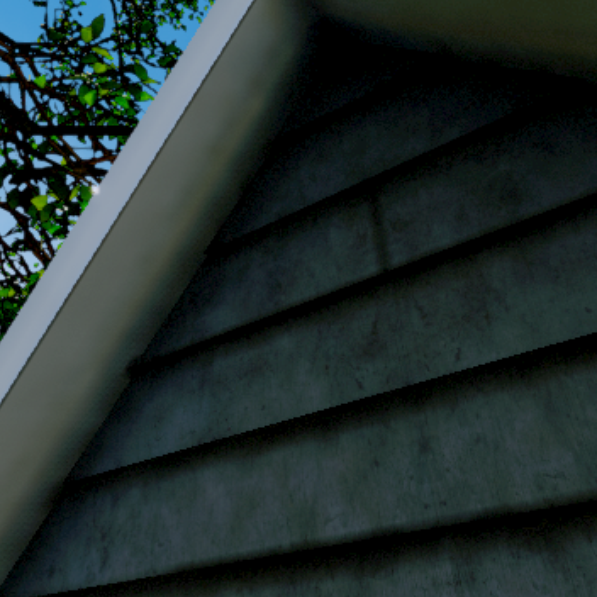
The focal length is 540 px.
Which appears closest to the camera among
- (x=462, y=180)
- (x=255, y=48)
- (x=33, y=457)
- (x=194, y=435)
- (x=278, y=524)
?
(x=462, y=180)

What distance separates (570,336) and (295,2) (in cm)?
106

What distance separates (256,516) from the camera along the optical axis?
128 centimetres

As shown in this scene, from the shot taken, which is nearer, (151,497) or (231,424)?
(231,424)

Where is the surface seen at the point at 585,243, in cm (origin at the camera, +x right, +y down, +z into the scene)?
(55, -10, 98)

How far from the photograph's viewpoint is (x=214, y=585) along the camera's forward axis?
4.32 ft

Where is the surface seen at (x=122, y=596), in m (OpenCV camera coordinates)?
(-0.40, 0.68, 1.47)

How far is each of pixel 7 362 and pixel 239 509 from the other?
669 millimetres

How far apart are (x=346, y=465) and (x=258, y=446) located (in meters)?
0.24

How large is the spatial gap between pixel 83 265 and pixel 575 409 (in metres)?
1.12

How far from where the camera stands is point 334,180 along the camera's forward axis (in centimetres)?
136

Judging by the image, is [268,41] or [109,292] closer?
[268,41]

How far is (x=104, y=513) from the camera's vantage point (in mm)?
1564

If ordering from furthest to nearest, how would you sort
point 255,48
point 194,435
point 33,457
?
point 33,457, point 194,435, point 255,48

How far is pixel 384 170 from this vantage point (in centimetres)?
127

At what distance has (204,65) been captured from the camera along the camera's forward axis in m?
1.31

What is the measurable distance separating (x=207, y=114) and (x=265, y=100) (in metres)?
0.18

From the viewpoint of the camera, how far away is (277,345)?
4.46ft

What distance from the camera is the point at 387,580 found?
3.57 feet

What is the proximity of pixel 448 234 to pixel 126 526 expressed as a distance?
1.07m

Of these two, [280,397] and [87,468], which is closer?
[280,397]

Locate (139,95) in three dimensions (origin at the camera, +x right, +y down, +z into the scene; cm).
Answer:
(-119, -154, 403)

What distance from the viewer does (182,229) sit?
149 cm
